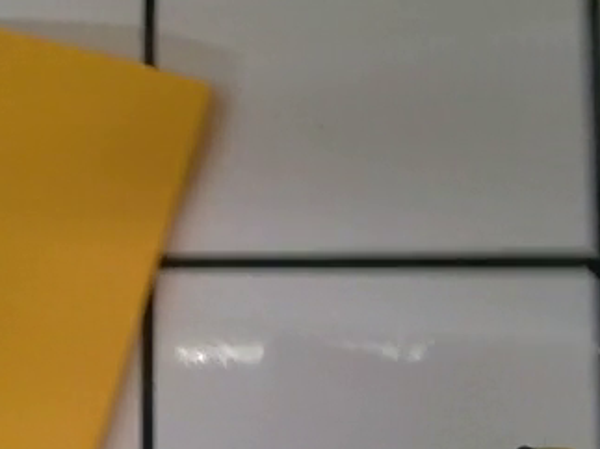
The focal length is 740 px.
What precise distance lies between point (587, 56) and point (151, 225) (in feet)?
0.334

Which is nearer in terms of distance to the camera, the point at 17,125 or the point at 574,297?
the point at 574,297

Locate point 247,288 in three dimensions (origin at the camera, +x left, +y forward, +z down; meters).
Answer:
(0.012, 0.171, 0.015)

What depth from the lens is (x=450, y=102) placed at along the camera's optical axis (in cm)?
16.3

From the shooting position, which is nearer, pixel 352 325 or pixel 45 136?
pixel 352 325

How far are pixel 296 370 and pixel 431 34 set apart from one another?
80 mm

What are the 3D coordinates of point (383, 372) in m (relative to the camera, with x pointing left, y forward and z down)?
(-0.018, 0.163, 0.032)

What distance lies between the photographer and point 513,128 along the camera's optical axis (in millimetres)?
160

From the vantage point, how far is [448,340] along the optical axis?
161 millimetres

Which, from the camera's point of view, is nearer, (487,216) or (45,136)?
(487,216)

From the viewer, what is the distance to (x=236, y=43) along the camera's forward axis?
17.5 cm

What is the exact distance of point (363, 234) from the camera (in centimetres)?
16.6

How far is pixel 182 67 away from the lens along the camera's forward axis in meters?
0.178

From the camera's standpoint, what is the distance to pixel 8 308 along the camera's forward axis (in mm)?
186

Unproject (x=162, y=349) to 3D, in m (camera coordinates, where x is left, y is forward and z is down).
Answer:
(0.033, 0.176, 0.030)

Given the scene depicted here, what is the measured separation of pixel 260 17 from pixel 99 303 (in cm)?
8.0

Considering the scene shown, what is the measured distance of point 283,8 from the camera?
173mm

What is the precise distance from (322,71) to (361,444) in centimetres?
8.4

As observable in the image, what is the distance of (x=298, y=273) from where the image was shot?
169 mm

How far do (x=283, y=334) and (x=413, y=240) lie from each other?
1.41 inches

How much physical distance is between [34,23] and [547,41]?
4.98 inches
